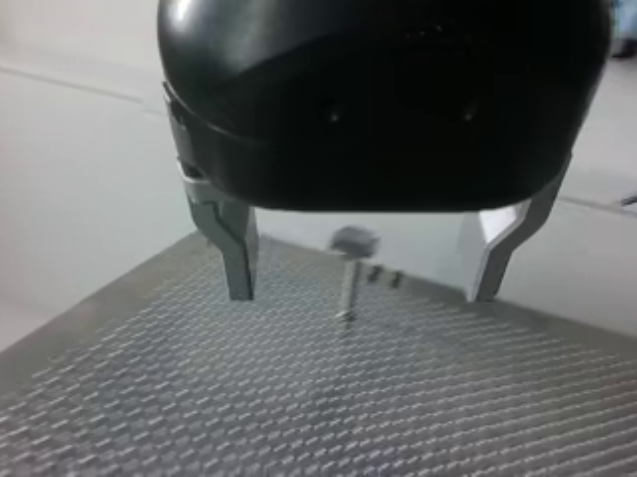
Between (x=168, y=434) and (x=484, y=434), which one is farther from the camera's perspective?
(x=484, y=434)

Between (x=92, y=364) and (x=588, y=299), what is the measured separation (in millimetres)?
963

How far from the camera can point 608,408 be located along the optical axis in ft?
1.939

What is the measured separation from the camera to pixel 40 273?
1.678 m

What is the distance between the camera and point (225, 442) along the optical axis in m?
0.473

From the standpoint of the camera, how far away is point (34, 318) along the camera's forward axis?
1.738 m

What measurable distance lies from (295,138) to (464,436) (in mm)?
492

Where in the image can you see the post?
(347, 277)

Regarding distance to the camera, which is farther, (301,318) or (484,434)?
(301,318)

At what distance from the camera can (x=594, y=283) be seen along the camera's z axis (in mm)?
1156

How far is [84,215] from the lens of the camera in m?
1.549

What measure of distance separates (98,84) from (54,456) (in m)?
1.151

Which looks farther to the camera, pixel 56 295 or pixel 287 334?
pixel 56 295

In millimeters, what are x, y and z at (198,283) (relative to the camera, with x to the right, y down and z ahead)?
(-140, 52, 700)

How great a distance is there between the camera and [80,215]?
1.553 metres

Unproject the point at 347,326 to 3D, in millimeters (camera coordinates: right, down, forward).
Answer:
(32, 97, 661)

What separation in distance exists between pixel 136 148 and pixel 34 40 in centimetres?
52.6

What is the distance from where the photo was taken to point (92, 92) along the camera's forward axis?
55.19 inches
